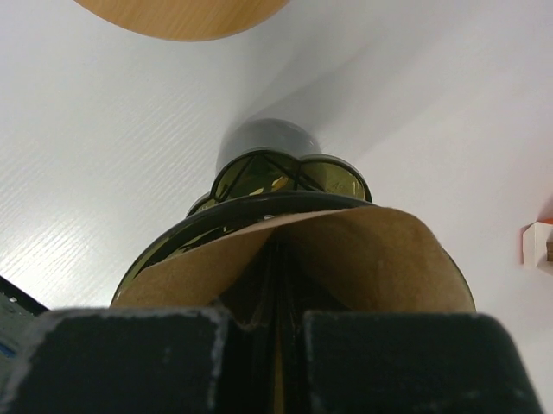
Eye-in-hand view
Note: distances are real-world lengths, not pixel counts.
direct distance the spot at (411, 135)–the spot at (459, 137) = 41 mm
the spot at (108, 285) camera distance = 328 mm
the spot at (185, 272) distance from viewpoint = 86 mm
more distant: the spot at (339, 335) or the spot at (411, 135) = the spot at (411, 135)
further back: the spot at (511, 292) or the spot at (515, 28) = the spot at (511, 292)
